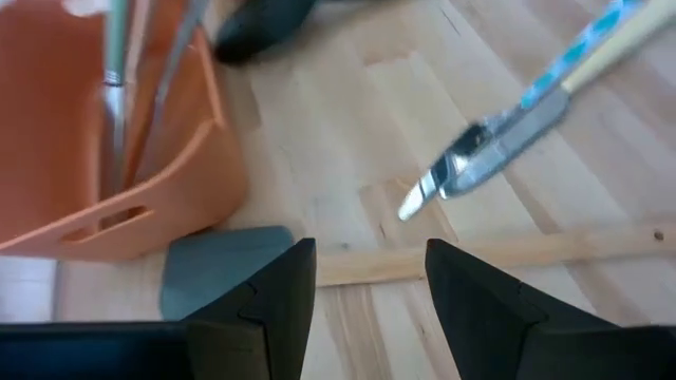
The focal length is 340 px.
> Distance of the spot at pixel (x=165, y=115) from the lens?
24.3cm
> Would the spot at pixel (x=208, y=301) be more than 50cm from the camera in this shot?
nope
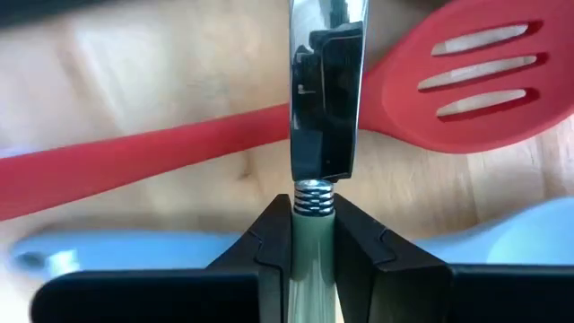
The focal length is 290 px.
> Distance of the spot at pixel (x=309, y=300) from the lens?
8.5cm
> Would the spot at pixel (x=287, y=96) be more than 5cm from the camera in this shot?
yep
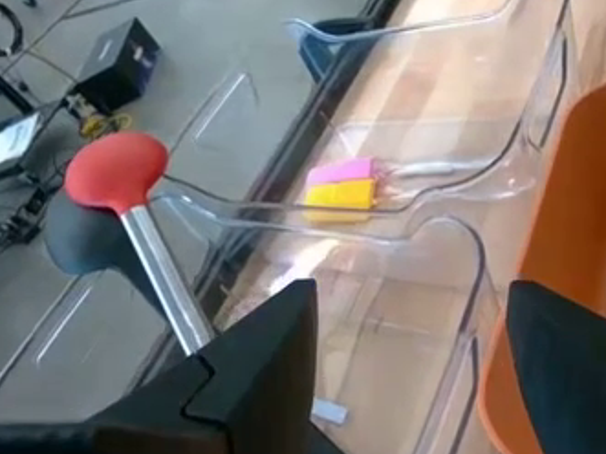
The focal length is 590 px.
> Distance of the spot at pixel (x=88, y=6) from the lens?
482.5cm
> Would the spot at pixel (x=605, y=432) be more than 10cm from the camera in this shot?
nope
